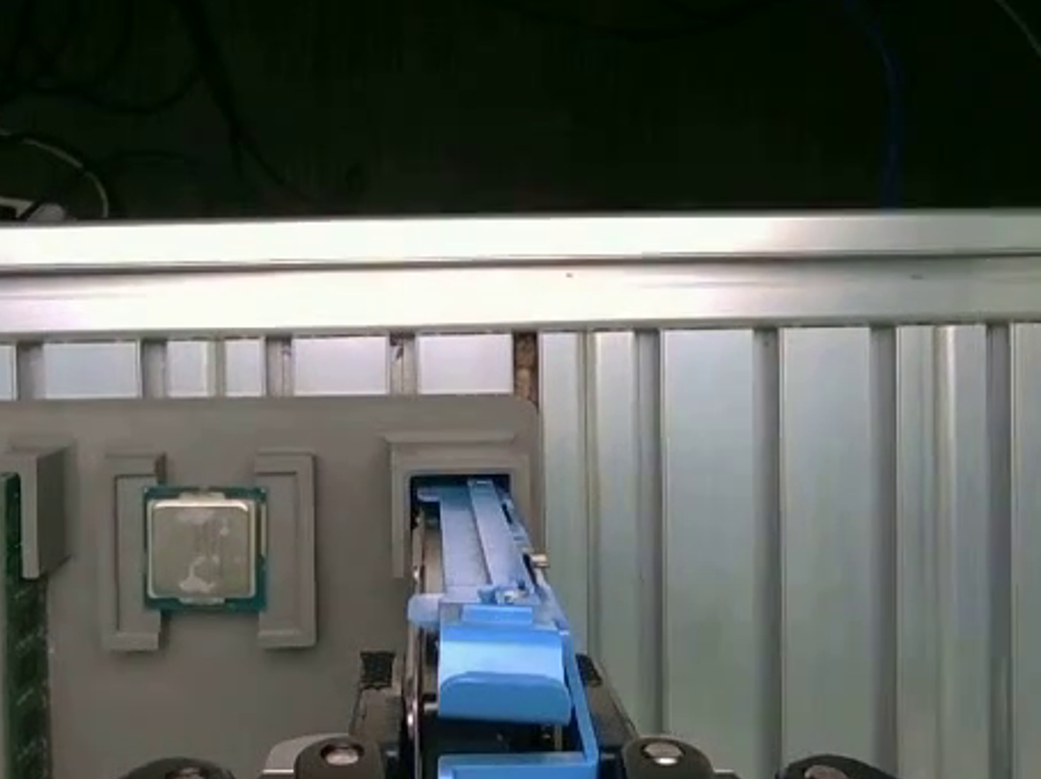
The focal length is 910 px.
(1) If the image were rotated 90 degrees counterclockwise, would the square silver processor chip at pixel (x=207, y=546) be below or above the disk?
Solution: below
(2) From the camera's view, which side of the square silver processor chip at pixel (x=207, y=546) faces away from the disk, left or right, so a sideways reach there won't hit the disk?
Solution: left
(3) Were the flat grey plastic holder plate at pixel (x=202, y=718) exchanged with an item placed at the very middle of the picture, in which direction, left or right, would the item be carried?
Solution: left
